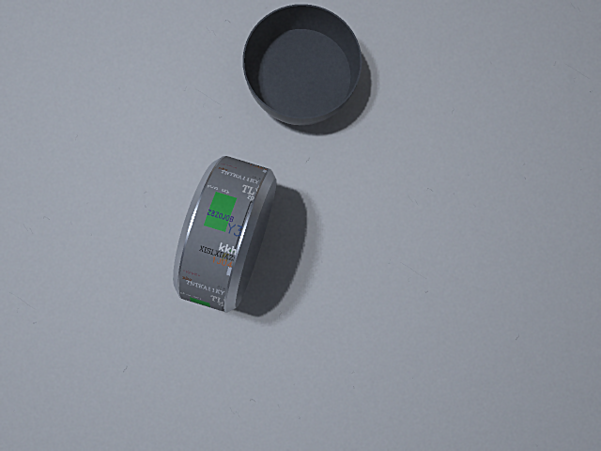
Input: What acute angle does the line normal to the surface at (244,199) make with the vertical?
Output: 24°
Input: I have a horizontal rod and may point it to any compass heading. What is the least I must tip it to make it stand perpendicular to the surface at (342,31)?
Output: 5°
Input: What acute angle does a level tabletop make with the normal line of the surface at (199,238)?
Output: 77°
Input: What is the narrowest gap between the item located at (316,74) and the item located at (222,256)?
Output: 4 cm
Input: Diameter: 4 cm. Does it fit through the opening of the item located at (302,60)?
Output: yes
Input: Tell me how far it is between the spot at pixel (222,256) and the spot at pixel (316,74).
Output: 15 cm
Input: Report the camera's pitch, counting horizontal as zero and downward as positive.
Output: 84°
